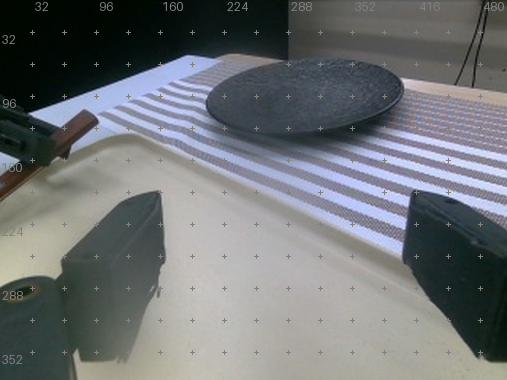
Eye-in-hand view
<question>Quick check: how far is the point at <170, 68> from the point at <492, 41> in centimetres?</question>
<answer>118.7</answer>
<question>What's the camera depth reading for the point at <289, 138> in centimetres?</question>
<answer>33.0</answer>
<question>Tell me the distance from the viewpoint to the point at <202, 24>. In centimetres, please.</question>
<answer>98.4</answer>
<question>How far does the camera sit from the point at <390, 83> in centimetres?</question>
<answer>35.9</answer>
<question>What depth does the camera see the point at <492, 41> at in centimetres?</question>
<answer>118.8</answer>
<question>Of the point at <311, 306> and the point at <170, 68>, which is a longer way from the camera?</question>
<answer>point at <170, 68></answer>
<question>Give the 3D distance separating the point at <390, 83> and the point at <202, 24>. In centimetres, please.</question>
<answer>78.0</answer>
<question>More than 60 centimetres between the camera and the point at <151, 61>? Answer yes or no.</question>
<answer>Yes</answer>
